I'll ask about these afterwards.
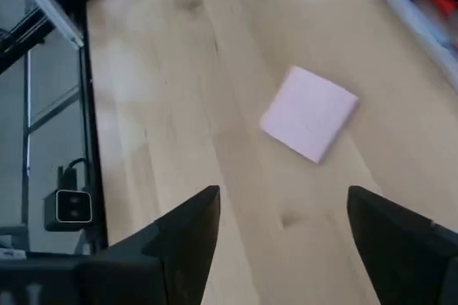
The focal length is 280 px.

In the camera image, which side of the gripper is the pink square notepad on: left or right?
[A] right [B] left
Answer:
A
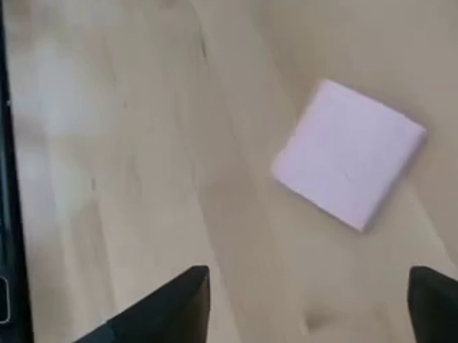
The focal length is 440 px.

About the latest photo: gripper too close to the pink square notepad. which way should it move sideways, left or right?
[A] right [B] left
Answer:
B
